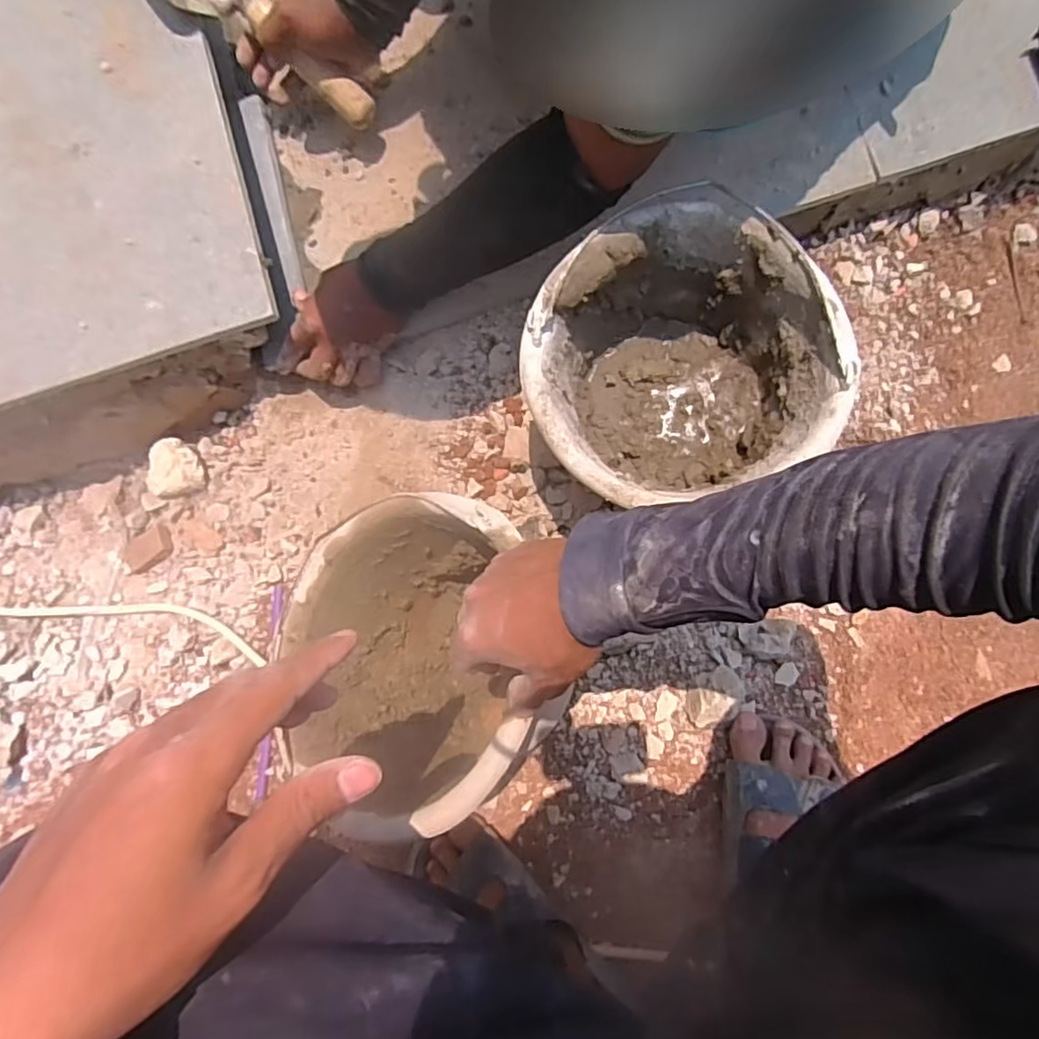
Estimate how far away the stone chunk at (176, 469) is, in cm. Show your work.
Edges: (174, 437), (174, 499)
Real span ~ 7.0 cm
Span in the image = 499 - 437 = 62 px
Focal length ~ 620 px
Distance from the camera = focal length * real span / span in the image = 620 * 7.0 / 62 = 70.0 cm
